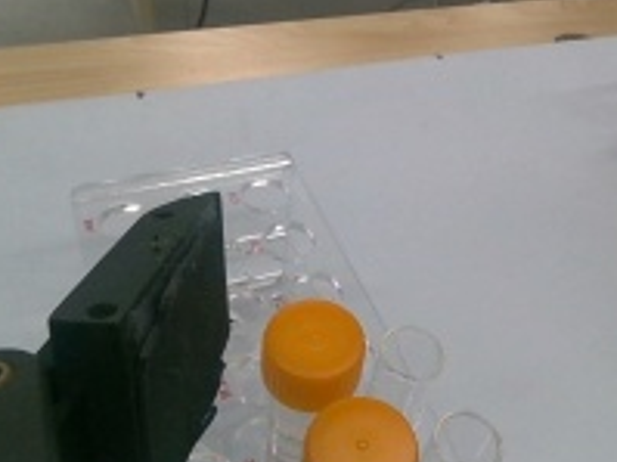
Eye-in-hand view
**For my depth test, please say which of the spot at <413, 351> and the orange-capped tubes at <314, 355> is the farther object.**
the spot at <413, 351>

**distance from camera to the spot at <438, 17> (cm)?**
54.1cm

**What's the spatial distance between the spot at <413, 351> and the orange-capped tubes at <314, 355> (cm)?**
3.1cm

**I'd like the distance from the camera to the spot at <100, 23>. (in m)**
1.815m

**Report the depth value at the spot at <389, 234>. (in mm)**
331mm

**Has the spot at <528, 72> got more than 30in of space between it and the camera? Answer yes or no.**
no

